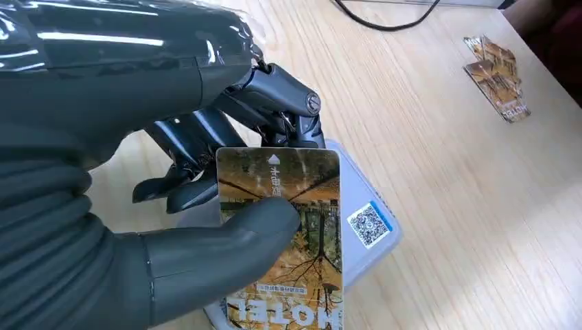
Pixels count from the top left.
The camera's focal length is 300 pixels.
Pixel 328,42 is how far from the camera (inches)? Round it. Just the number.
11
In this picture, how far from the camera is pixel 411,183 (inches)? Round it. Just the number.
10
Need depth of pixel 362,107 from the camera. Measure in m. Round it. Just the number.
0.26
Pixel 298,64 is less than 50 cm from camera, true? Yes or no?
yes
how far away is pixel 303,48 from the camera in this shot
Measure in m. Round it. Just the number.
0.27
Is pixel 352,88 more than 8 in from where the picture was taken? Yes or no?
yes
